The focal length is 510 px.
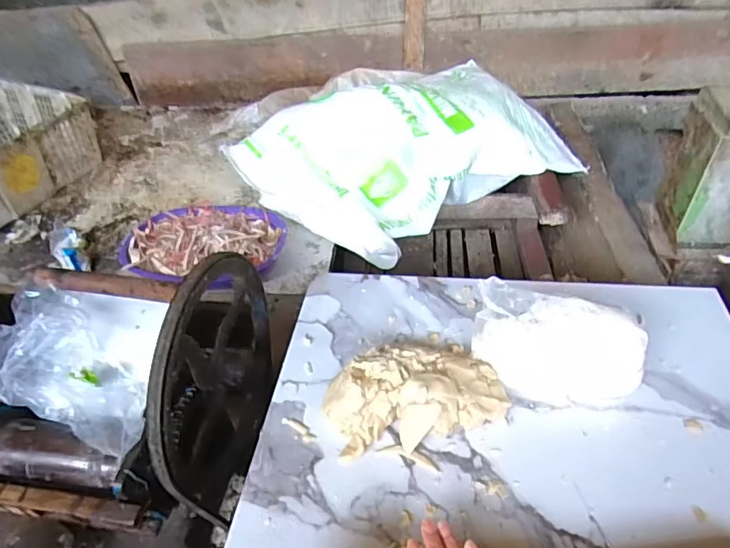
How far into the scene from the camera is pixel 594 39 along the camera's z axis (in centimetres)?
143.2

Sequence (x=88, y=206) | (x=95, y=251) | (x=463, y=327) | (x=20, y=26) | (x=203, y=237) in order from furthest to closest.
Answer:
(x=20, y=26) → (x=88, y=206) → (x=95, y=251) → (x=203, y=237) → (x=463, y=327)

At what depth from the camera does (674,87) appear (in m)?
1.512

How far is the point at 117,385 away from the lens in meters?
0.527

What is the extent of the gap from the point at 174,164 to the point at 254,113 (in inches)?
9.91

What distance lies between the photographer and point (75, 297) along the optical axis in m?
0.559

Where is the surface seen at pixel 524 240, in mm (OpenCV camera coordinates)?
(380, -80, 1201)

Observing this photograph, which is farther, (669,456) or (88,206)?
(88,206)

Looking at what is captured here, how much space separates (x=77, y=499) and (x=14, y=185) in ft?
3.035

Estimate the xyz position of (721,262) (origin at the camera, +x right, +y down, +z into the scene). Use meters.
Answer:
(0.636, -0.020, 0.895)

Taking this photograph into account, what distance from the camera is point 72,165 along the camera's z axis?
4.073 feet

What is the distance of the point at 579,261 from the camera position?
1150mm

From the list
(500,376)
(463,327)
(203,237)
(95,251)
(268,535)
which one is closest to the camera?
(268,535)

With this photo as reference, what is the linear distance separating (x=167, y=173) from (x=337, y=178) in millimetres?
472

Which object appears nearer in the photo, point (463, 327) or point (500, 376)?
point (500, 376)

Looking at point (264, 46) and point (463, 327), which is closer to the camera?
point (463, 327)

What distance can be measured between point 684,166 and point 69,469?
100.1 cm

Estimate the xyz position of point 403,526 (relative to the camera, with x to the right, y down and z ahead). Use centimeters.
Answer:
(3.2, 21.4, 43.1)

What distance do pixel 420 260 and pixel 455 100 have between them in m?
0.395

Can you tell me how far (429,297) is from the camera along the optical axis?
0.628 metres

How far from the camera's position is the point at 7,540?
0.665 meters

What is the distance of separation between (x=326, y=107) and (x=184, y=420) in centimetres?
74.8

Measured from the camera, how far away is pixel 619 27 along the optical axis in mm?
1415
